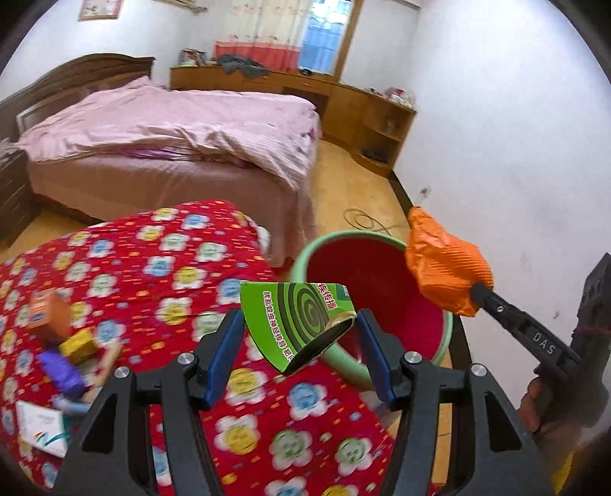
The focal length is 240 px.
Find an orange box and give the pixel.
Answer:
(50,312)

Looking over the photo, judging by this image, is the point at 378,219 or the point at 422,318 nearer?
the point at 422,318

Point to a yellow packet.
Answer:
(78, 345)

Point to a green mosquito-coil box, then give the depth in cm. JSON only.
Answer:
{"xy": [298, 324], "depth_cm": 10.5}

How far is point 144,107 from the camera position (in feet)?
3.649

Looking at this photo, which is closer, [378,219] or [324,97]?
[378,219]

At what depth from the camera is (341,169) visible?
2163 mm

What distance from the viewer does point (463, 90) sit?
3.398 feet

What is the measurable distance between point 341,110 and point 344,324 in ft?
9.697

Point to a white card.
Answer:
(41, 427)

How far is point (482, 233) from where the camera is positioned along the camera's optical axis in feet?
2.963

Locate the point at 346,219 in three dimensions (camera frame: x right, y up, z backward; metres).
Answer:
(0.286, 0.217, -1.513)

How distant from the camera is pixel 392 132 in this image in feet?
6.984

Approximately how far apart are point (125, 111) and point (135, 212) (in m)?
0.956

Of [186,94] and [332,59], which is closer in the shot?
[186,94]

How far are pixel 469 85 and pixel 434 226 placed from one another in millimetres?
1654

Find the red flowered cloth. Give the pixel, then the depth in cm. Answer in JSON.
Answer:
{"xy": [152, 267], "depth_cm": 25.7}

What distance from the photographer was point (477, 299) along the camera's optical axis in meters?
0.163

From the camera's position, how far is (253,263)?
30.1 centimetres

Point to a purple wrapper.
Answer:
(63, 374)

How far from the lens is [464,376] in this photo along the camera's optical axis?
2.36 inches

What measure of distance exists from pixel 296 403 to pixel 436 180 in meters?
1.666

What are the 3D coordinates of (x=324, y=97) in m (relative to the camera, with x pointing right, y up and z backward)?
(0.265, 1.940, -2.464)
